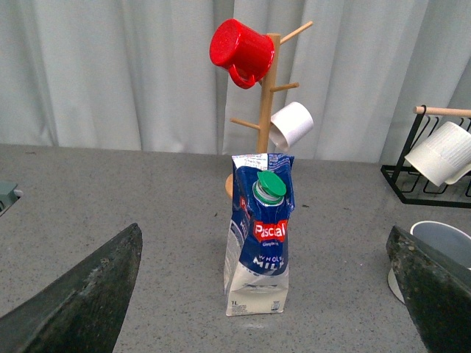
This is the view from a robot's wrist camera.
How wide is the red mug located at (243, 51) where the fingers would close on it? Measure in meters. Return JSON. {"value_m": 0.092}
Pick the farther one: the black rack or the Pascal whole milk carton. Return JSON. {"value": "black rack"}
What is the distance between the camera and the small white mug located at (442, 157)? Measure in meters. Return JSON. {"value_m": 0.518}
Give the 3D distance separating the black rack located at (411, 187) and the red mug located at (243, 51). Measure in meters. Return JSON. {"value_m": 0.477}
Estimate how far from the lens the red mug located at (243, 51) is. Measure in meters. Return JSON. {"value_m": 0.399}
